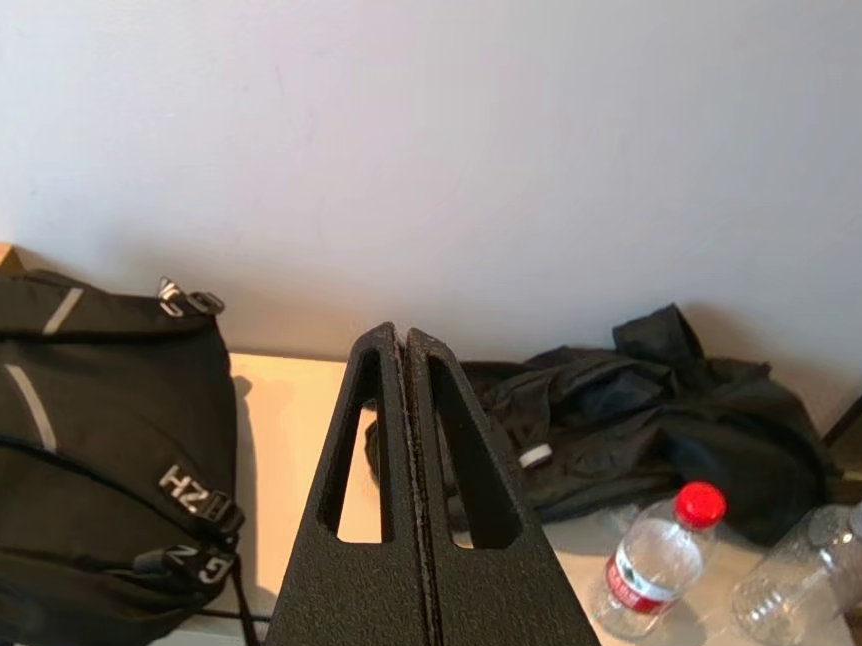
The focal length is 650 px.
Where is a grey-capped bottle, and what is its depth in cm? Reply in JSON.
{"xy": [816, 569], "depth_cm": 54.0}
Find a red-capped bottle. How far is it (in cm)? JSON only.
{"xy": [658, 565], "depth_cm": 52.5}
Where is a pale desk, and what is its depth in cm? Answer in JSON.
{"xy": [282, 440], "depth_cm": 75.9}
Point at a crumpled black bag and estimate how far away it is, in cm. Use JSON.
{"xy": [667, 421], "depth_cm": 61.6}
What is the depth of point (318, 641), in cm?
7.1
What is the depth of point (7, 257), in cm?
74.4
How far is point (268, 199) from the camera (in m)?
0.673
